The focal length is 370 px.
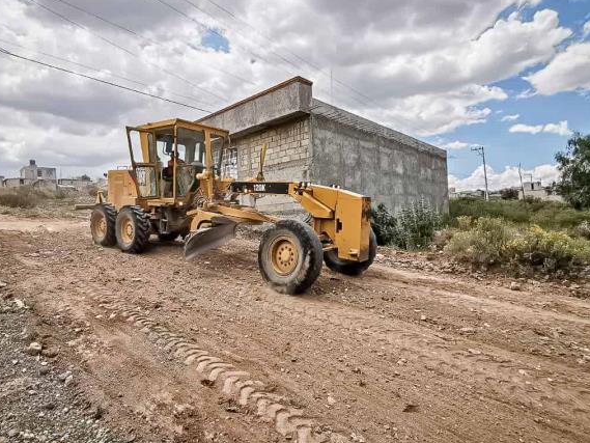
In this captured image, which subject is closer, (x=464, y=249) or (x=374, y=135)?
(x=464, y=249)

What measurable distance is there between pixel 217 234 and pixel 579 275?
6.07 m

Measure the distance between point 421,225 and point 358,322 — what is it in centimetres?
901

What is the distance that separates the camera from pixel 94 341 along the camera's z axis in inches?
130

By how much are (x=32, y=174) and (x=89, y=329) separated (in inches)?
3030

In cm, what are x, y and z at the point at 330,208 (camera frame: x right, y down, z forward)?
(50, -20, 544)

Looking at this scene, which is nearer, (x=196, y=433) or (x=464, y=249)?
(x=196, y=433)

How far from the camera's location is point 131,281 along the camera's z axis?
537 cm

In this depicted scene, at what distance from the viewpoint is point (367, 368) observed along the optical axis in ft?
9.75

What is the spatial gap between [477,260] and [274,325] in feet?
15.4

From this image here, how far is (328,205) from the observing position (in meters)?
5.45

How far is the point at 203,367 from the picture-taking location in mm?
2884

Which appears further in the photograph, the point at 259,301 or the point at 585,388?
the point at 259,301

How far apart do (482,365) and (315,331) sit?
1452mm

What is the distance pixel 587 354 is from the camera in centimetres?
341

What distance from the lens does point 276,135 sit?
36.9ft

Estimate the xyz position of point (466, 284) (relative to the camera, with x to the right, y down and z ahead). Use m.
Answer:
(2.59, 0.96, 5.79)

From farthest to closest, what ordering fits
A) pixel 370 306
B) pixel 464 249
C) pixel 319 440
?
pixel 464 249 > pixel 370 306 > pixel 319 440

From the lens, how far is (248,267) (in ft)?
21.3

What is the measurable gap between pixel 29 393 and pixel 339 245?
3899 mm

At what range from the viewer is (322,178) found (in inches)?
416

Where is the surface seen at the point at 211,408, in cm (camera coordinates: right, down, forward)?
(-55, 122, 240)

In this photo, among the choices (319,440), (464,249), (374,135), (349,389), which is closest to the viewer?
(319,440)
